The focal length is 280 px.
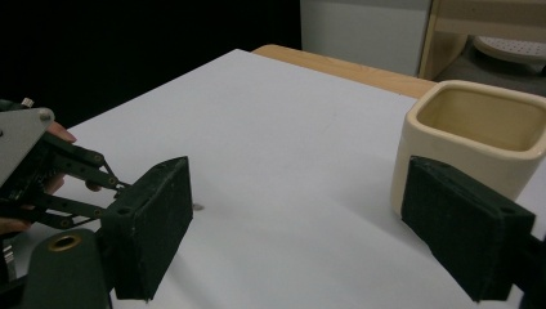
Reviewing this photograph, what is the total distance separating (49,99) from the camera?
3.501 feet

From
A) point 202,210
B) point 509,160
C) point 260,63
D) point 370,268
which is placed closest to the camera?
point 509,160

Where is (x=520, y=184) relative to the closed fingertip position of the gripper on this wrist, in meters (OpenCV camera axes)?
(0.147, 0.013, 0.062)

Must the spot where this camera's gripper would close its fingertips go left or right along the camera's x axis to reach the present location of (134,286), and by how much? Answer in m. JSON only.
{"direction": "left", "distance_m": 0.042}

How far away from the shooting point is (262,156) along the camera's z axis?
36.1cm

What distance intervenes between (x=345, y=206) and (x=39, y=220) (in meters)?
0.258

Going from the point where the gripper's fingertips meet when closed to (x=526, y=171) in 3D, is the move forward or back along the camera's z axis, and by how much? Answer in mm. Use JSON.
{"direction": "forward", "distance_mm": 54}

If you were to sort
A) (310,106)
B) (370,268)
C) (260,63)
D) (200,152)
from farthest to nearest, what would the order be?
(260,63), (310,106), (200,152), (370,268)

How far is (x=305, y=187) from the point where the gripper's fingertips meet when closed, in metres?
0.202

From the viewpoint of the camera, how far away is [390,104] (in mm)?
401

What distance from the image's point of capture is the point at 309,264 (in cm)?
24.3

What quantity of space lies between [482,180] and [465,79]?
1685 millimetres

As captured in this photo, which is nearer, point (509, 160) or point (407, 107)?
point (509, 160)

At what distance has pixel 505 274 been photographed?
0.067 m

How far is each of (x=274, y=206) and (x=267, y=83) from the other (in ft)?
0.933

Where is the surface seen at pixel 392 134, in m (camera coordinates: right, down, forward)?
(0.152, -0.025, 0.354)

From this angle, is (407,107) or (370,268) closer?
(370,268)

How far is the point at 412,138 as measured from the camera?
0.201 meters

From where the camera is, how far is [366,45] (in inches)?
60.44

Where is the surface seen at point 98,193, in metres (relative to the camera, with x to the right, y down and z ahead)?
(-0.219, 0.050, 0.350)

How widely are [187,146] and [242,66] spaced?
25.8cm

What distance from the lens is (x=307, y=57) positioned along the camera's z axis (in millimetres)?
618

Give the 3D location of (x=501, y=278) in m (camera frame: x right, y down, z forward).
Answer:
(0.056, 0.030, 0.067)

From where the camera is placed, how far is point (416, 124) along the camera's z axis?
0.642 ft

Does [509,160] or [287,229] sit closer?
[509,160]

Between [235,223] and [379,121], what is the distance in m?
0.233

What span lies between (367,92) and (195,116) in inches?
11.01
